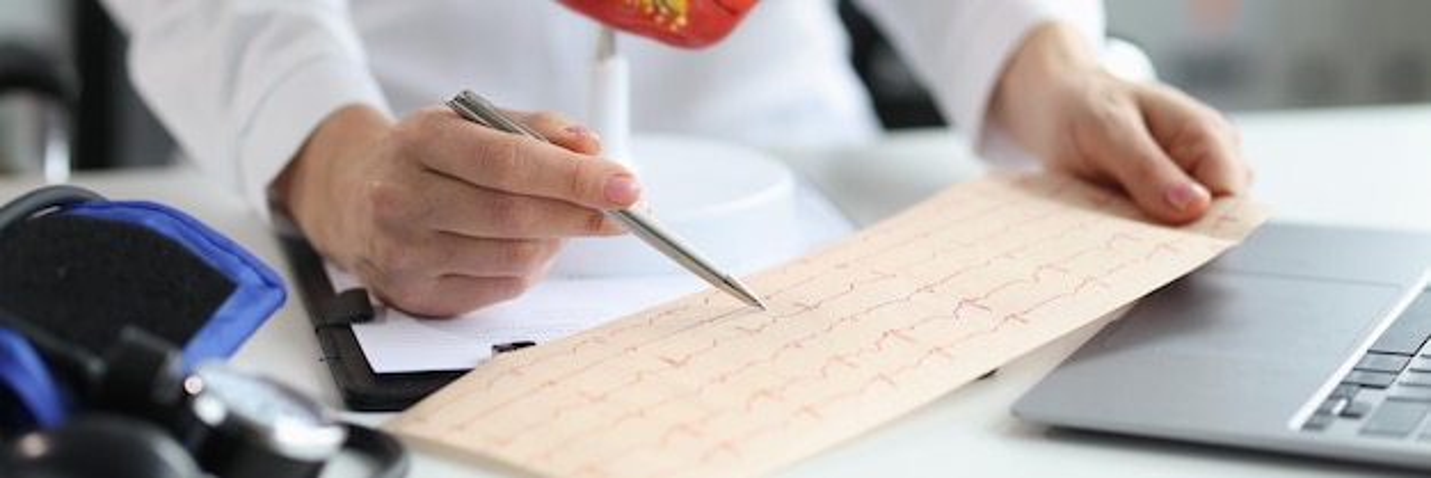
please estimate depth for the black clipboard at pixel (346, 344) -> It's roughly 41.4 in from the lens.
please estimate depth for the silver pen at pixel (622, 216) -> It's roughly 40.4 in from the lens.
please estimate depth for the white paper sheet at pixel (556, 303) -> It's roughly 43.7 in from the lens.
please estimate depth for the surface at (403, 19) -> It's roughly 55.3 in from the lens.
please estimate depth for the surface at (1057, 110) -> It's roughly 50.4 in from the lens.
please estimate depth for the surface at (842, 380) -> It's roughly 38.7 in from the lens.
